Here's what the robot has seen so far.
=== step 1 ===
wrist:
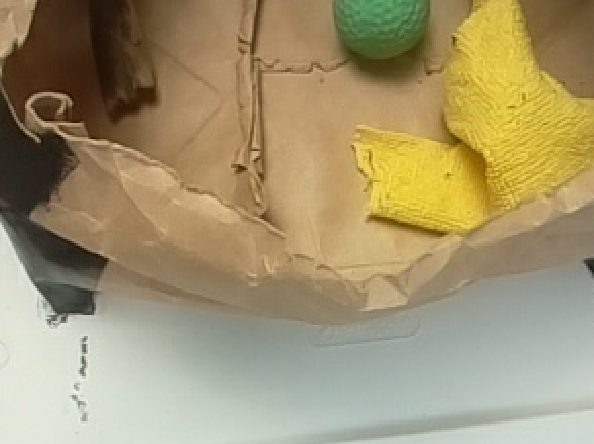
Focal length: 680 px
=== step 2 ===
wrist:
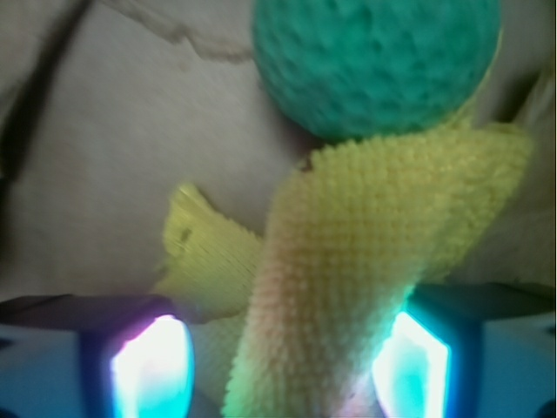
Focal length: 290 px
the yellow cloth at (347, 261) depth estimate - 5.8 centimeters.
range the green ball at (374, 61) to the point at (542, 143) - 6.3 centimeters.
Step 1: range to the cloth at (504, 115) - 25.0 centimeters.
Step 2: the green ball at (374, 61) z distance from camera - 4.0 centimeters.
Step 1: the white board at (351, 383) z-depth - 27.8 centimeters.
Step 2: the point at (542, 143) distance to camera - 6.7 centimeters.
